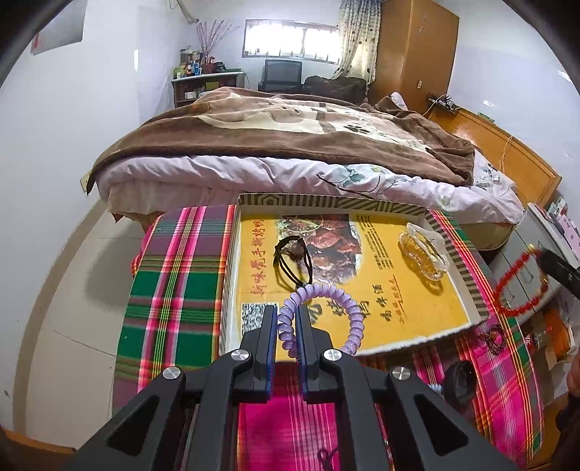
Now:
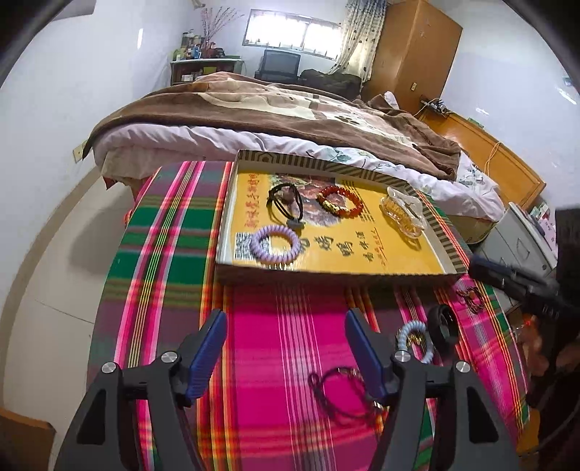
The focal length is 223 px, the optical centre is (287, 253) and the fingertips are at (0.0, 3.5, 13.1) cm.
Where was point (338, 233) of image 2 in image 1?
[354, 291]
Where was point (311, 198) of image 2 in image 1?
[323, 247]
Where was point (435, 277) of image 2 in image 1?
[457, 333]
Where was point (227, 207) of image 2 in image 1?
[231, 271]
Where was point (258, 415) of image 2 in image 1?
out of view
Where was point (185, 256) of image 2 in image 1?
[190, 334]
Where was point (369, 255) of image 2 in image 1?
[387, 313]
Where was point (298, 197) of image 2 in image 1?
[307, 254]
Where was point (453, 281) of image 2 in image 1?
[476, 326]
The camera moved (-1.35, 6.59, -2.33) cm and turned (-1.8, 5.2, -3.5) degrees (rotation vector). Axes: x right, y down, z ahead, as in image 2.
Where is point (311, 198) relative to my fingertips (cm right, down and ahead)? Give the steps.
In image 1: (323, 247)
Lens distortion: small
Corrected for the turn = (323, 247) rotated by (1.8, -5.2, 3.5) degrees = (303, 242)
Parallax in y = 242 - 198 = 44 px
Pixels from centre = 242 - 253 = -11 px
Depth = (focal length * move down - pixels from centre * move ahead) / parallax = (223 * 6.59 - (-11) * (-2.33)) / 44 = (1469.57 - 25.63) / 44 = 1443.94 / 44 = 32.8 cm
Right of the camera ~ 3.6 cm
Down from the camera ~ -8.3 cm
Offset = (right, down, depth) - fingertips = (3.6, -8.3, 32.8) - (0.0, 3.5, 13.1) = (3.6, -11.8, 19.7) cm
Between the fingers? no
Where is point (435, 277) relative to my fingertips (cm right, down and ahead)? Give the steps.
In image 1: (457, 333)
Lens distortion: too large to triangulate
Depth ~ 22.9 cm
Right of the camera ~ 18.2 cm
Down from the camera ~ 2.9 cm
Offset = (right, down, depth) - fingertips = (18.2, 2.9, 22.9) - (0.0, 3.5, 13.1) = (18.2, -0.6, 9.8) cm
Between the fingers? no
